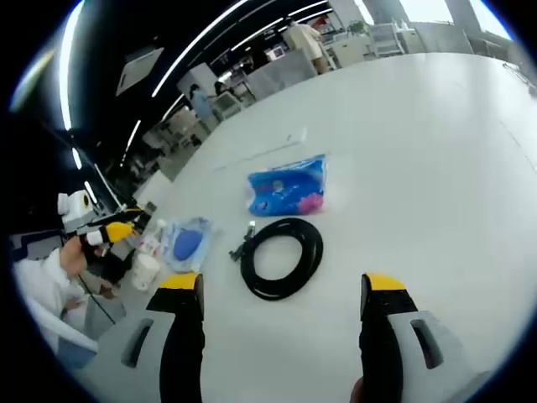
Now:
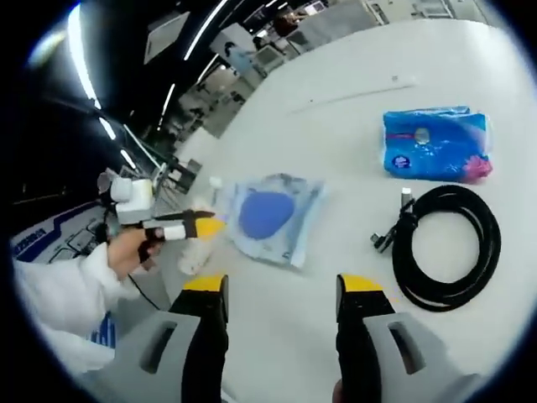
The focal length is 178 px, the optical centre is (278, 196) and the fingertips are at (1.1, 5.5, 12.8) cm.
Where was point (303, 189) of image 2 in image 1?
[206, 227]
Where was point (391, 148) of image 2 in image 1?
[257, 196]
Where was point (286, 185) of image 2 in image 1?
[200, 225]
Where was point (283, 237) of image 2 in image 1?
[193, 258]
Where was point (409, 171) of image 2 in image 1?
[265, 211]
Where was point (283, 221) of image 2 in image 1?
[195, 248]
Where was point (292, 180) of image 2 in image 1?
[203, 221]
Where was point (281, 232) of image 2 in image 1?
[193, 256]
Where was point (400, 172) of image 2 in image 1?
[259, 213]
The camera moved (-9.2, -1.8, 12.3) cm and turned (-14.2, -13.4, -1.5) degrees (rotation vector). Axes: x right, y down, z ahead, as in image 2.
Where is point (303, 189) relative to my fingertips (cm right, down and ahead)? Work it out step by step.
Match in image 1: (206, 227)
Lens distortion: too large to triangulate
Depth: about 23.4 cm
Right of the camera = (x - centre x) * depth / focal length = (303 - 278) * 23.4 / 178 = 3.3 cm
Down from the camera = (y - centre y) * depth / focal length = (189 - 196) * 23.4 / 178 = -0.9 cm
Offset = (right, down, depth) - fingertips = (3.3, -0.9, 23.4) - (1.1, 5.5, 12.8) = (2.2, -6.4, 10.6) cm
Between the fingers? no
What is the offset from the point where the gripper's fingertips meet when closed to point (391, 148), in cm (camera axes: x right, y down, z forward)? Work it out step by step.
Match in image 1: (257, 196)
Lens distortion: too large to triangulate
Depth: about 16.6 cm
Right of the camera: about 12.7 cm
Down from the camera: about -5.4 cm
Offset = (right, down, depth) - fingertips = (12.7, -5.4, 16.6) - (1.1, 5.5, 12.8) = (11.6, -10.9, 3.8) cm
Between the fingers? no
